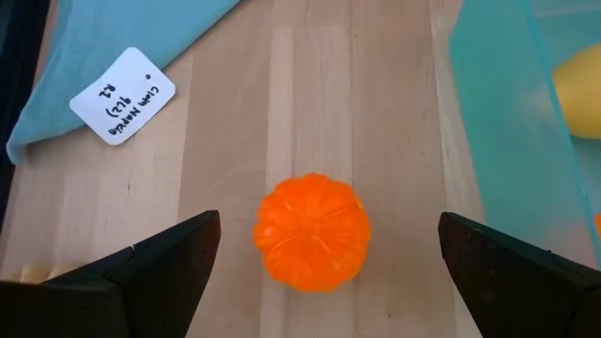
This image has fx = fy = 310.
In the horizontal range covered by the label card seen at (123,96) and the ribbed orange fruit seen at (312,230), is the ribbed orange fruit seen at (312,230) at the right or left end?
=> Right
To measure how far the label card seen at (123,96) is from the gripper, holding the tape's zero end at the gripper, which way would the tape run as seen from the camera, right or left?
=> Left
